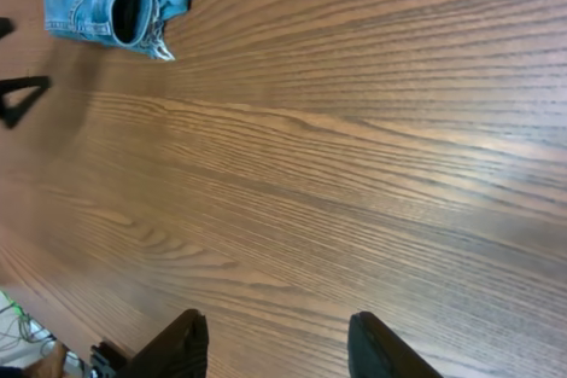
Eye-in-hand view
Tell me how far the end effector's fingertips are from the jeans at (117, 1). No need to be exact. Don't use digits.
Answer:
Four hundred thirty-five millimetres
